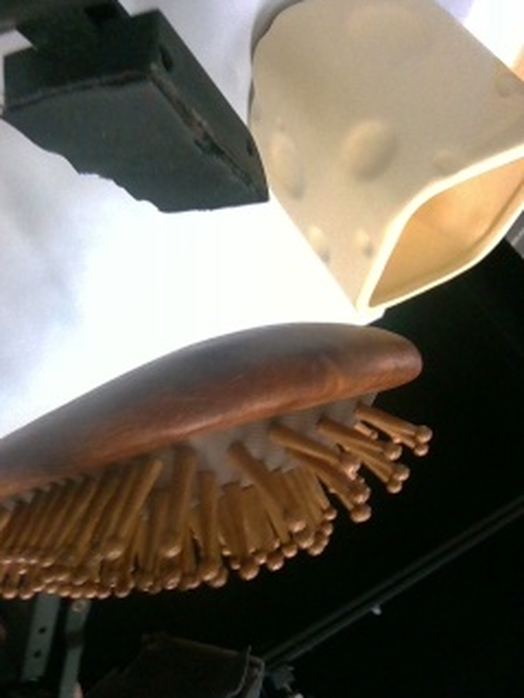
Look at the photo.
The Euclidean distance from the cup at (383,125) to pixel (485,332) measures 1.358m.
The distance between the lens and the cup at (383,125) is 0.169m.
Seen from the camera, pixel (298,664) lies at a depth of 1.005m.
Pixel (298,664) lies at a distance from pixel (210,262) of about 1.027m.
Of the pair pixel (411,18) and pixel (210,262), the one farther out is pixel (210,262).
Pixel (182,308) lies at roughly 0.349m from the camera.
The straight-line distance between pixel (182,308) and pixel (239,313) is 0.061m.
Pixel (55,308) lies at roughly 0.282m from the camera.
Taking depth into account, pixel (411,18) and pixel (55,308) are 0.227m apart.
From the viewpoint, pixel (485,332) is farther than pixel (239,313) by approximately 0.986m.
